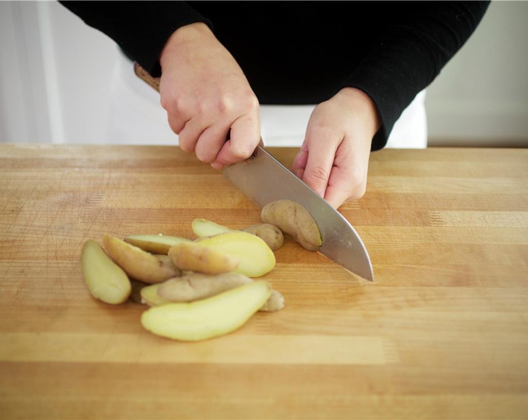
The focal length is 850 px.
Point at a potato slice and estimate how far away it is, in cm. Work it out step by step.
Position in the image: (207, 314)
Edges: (146, 329), (269, 296)
Apparent size = √((269 − 146)² + (329 − 296)²) = 127 px
Real size ≈ 9.8 cm
Depth = focal length × real size ÷ apparent size = 850 × 9.8 ÷ 127 = 65.6 cm
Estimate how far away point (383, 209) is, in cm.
83.3
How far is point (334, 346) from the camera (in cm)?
66.0
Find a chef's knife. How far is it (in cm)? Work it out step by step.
Position in the image: (290, 187)
Edges: (134, 67), (372, 274)
Apparent size = √((372 − 134)² + (274 − 67)²) = 315 px
Real size ≈ 28.9 cm
Depth = focal length × real size ÷ apparent size = 850 × 28.9 ÷ 315 = 78.0 cm
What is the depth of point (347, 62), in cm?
101.1
